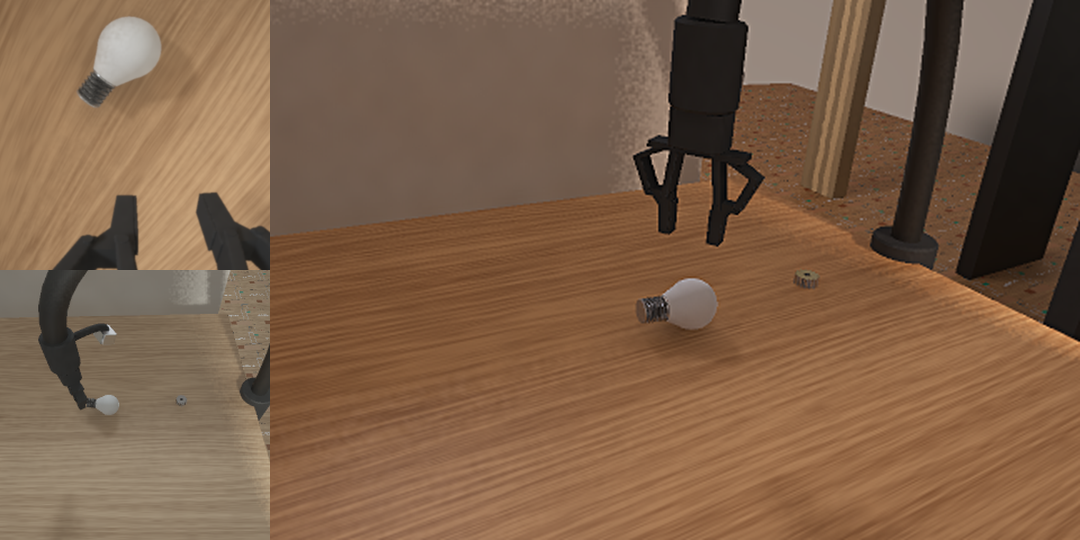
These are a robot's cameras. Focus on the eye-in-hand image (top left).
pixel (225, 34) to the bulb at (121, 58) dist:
115 mm.
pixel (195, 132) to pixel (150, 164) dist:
61 mm.
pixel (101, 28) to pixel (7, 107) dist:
128 mm.
